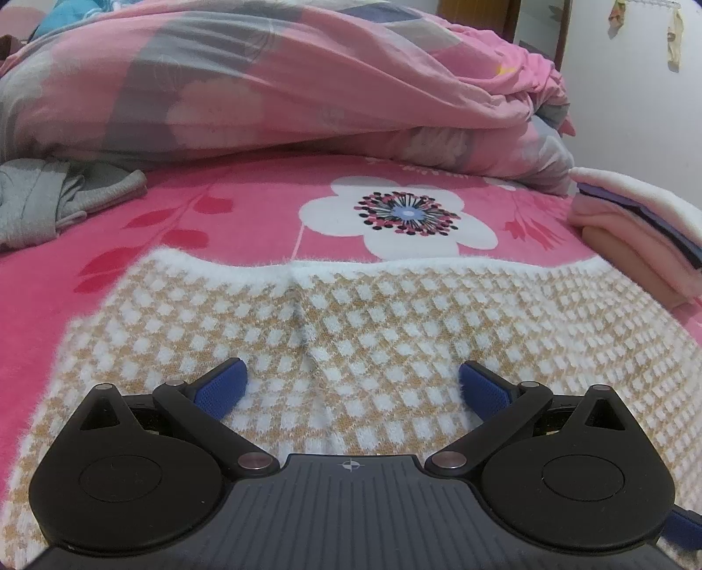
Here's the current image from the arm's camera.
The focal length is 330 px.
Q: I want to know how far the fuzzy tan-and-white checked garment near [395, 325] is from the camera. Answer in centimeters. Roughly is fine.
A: ~14 cm
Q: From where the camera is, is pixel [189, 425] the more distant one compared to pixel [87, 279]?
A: nope
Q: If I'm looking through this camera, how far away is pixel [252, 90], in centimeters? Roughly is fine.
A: ~31 cm
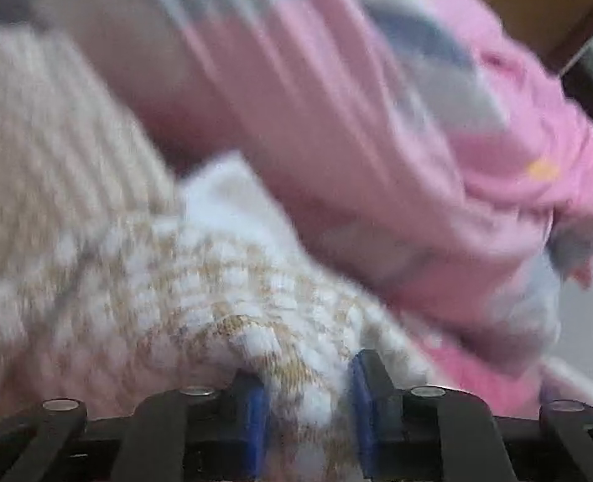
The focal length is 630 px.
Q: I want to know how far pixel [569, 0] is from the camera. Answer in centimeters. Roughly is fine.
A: ~199 cm
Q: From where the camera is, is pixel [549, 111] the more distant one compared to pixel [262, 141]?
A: yep
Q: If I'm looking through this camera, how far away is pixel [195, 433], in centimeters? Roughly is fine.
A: ~10 cm
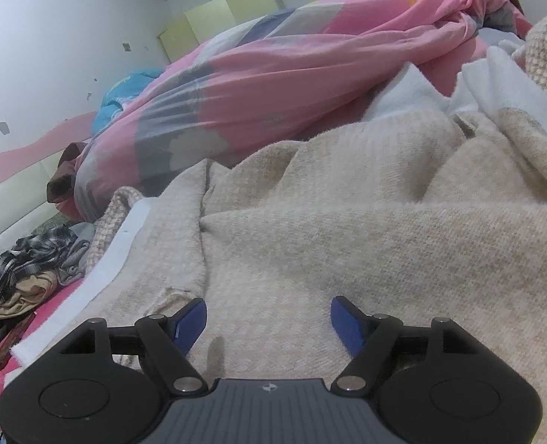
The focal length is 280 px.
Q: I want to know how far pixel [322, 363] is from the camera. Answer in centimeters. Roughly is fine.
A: ~12 cm
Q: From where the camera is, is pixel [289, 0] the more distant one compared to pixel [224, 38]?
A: yep
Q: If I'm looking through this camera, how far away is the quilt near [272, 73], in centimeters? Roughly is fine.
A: ~37 cm
